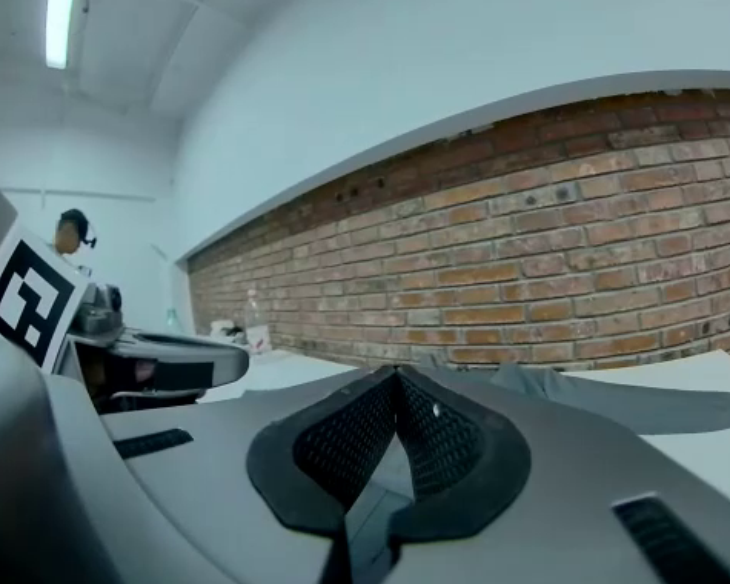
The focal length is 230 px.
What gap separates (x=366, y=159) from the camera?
0.653 m

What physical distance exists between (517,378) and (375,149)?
0.716 meters

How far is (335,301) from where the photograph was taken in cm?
93.4

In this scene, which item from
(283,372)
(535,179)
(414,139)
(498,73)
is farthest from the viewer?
(283,372)

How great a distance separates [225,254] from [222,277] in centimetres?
18.4

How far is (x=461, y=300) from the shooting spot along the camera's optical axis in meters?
0.634

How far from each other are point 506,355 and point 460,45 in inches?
34.30

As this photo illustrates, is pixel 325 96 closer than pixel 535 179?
No

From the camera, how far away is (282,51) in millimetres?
805

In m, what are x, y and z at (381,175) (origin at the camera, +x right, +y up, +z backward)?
(0.052, 0.398, -0.732)

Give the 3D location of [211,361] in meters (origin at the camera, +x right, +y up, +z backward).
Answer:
(-0.112, -0.053, -0.157)

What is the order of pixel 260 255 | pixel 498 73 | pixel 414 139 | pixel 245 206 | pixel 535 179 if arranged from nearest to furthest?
pixel 498 73, pixel 535 179, pixel 414 139, pixel 245 206, pixel 260 255

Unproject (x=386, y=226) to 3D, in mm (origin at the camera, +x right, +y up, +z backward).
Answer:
(70, 217, -749)

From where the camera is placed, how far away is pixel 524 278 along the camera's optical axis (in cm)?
52.2

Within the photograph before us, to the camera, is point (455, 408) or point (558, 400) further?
point (558, 400)

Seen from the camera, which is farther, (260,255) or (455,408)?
(260,255)

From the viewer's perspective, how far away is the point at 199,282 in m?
2.039

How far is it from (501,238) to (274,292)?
1.075 meters

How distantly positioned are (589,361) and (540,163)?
1.794 feet

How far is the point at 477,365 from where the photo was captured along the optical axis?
63.2cm

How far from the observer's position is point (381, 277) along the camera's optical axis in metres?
0.787

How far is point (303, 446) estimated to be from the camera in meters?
0.063

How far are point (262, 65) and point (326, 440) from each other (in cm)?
168.0
